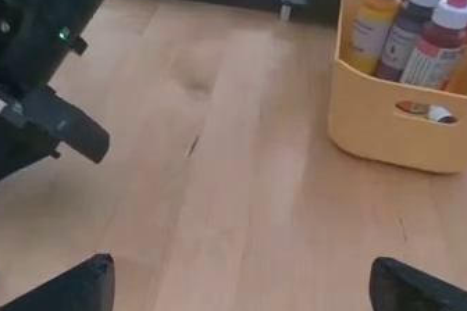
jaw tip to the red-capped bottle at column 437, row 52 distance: 35.1 centimeters.
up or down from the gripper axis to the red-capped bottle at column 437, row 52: Up.
